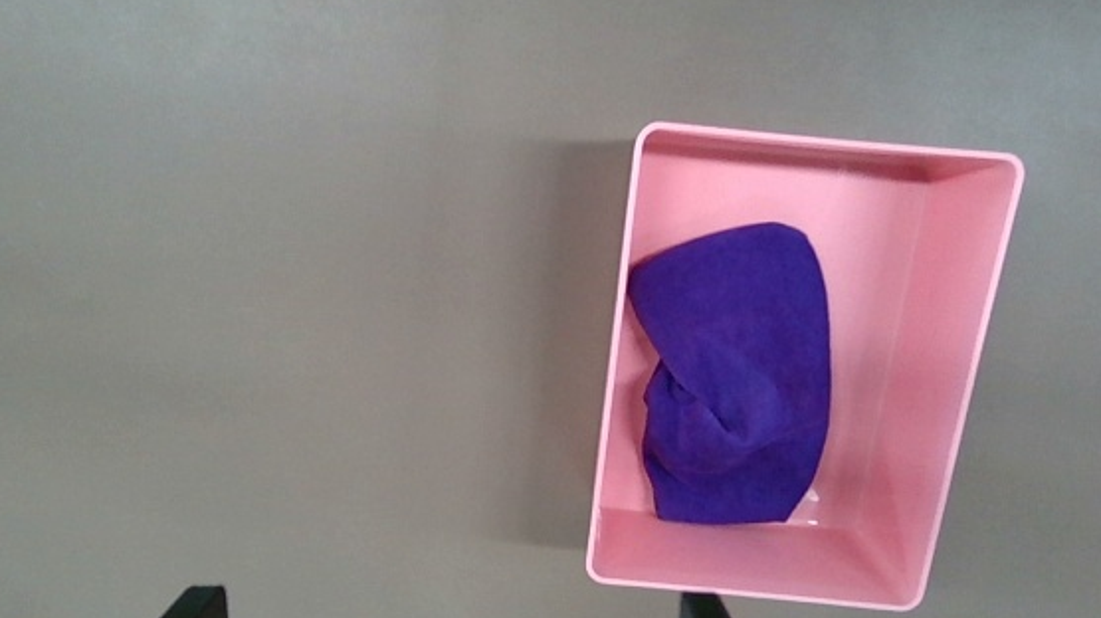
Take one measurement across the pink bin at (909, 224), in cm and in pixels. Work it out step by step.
True span: about 24.9 cm
Edge pixels: (612, 346), (970, 387)
Apparent span = sqrt((970 - 612)^2 + (387 - 346)^2) = 360 px
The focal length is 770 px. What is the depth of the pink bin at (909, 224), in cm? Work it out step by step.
Depth = focal length * true span / apparent span = 770 * 24.9 / 360 = 53.3 cm
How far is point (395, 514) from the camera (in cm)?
65.5
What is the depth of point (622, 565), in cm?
56.4
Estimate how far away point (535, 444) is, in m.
0.634
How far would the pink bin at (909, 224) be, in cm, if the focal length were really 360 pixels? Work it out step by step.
Depth = focal length * true span / apparent span = 360 * 24.9 / 360 = 24.9 cm
